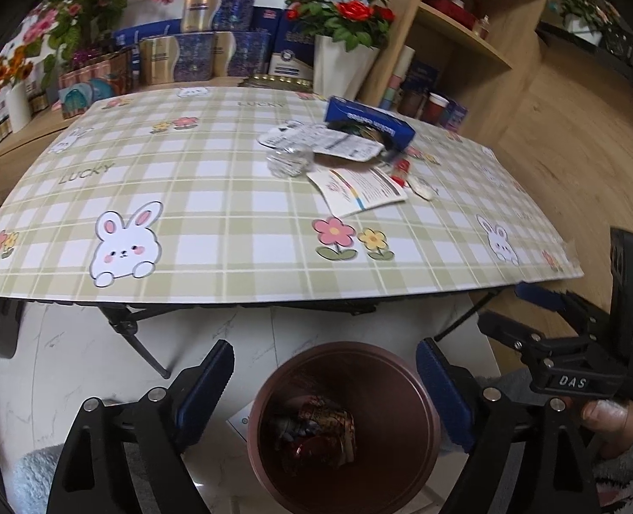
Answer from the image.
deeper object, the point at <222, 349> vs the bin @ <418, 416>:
bin @ <418, 416>
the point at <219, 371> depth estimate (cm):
9
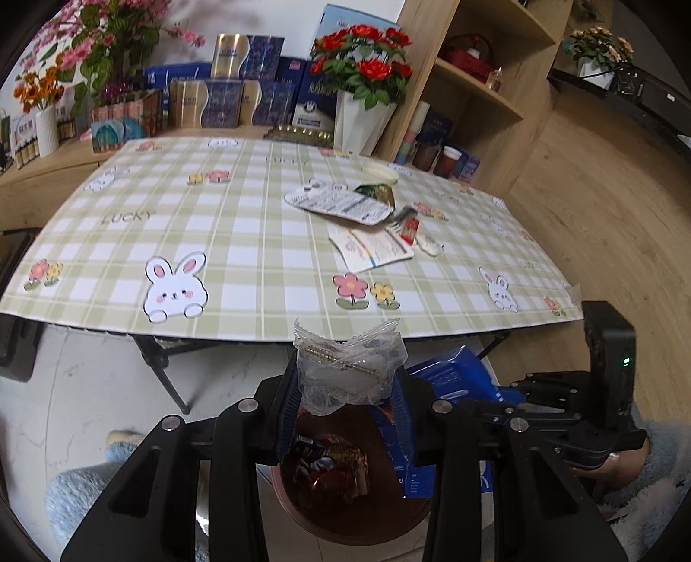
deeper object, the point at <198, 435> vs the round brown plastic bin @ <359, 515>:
round brown plastic bin @ <359, 515>
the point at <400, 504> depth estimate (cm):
32
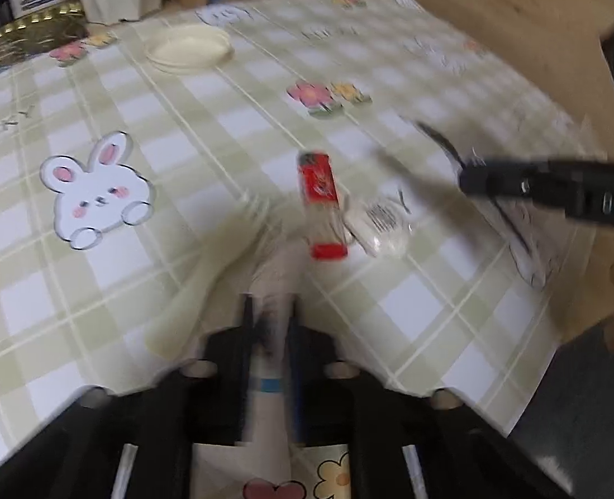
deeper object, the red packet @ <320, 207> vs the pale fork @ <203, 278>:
red packet
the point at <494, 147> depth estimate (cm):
33
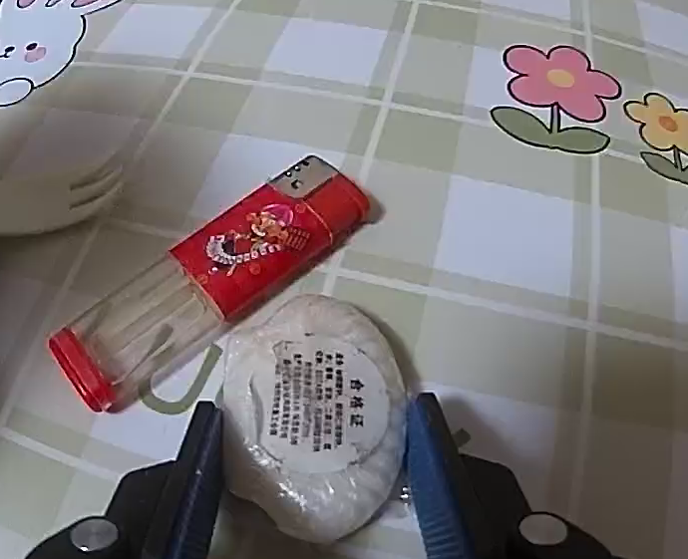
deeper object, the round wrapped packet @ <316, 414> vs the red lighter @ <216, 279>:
red lighter
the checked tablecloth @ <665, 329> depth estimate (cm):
14
